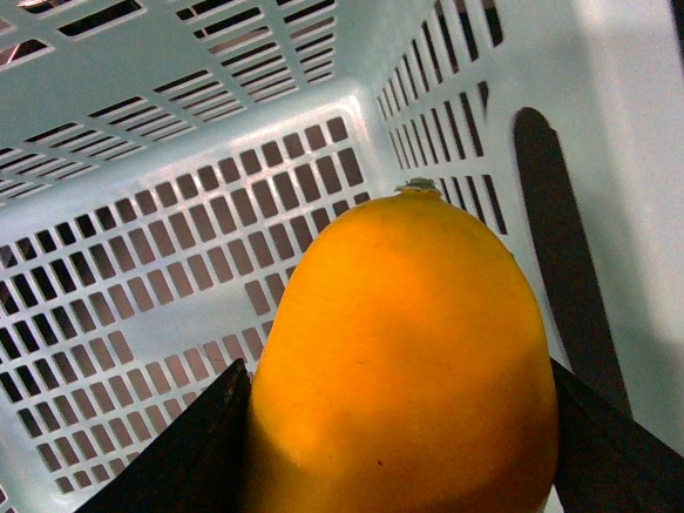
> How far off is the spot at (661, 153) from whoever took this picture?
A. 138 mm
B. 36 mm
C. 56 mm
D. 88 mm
D
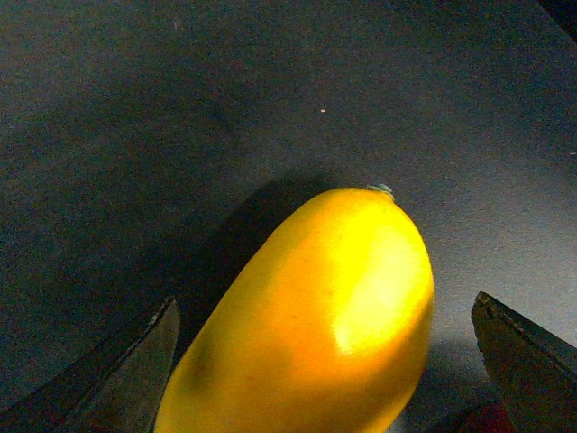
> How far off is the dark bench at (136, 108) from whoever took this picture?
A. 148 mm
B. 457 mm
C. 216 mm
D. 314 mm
A
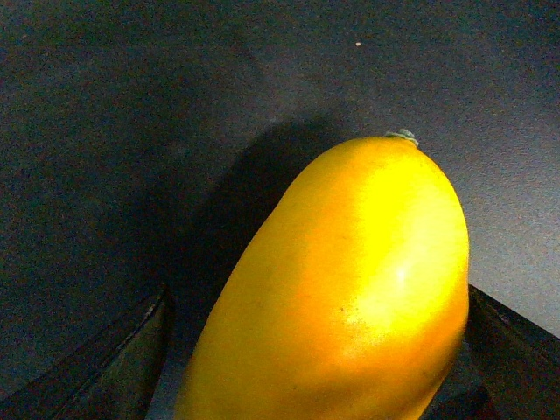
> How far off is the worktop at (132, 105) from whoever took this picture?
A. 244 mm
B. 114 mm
B
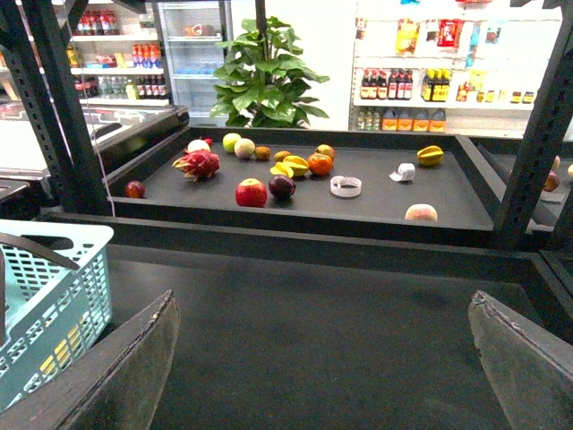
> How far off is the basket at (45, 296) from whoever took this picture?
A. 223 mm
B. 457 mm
B
